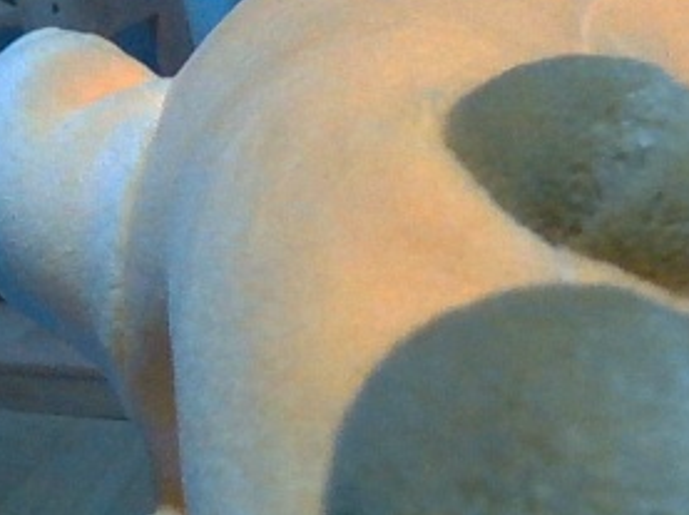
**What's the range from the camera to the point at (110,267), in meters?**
0.123

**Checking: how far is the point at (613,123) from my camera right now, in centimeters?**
6.6

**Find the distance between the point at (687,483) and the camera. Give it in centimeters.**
5.5

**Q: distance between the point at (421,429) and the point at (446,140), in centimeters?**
2.1

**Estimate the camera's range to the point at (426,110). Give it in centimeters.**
7.4

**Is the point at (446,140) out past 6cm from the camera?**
Yes

